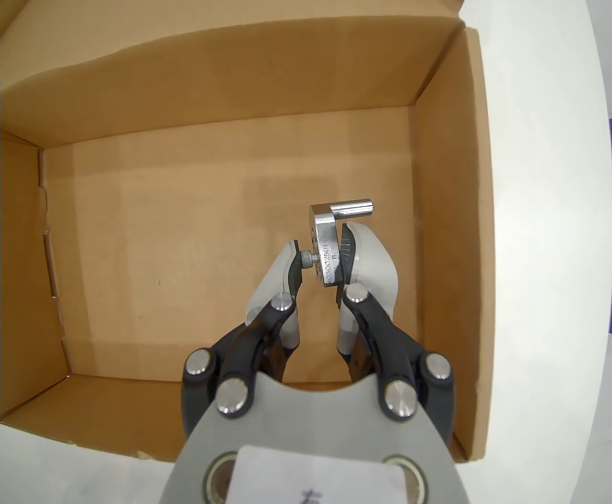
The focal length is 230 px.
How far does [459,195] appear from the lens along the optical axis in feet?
0.384

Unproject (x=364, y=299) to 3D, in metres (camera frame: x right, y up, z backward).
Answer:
(0.020, -0.022, -0.087)

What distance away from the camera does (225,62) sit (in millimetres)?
113

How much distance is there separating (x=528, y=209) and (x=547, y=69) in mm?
109

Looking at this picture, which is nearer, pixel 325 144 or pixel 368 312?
pixel 368 312

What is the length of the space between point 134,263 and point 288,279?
0.479 ft

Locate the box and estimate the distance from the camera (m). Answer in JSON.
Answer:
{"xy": [451, 215], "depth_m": 0.125}

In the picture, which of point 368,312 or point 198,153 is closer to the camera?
point 368,312

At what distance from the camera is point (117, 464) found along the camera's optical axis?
0.640 ft

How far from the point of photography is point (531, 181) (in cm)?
16.0

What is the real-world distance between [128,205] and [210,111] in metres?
0.096

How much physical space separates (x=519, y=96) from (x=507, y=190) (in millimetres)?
71

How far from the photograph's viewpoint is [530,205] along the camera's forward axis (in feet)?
0.528

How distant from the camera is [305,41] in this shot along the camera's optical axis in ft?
0.345

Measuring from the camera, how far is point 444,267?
134mm

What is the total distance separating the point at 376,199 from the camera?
6.36 inches

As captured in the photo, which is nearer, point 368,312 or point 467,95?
point 368,312

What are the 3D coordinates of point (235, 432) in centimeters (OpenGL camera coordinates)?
(-1.8, -4.5, -5.2)
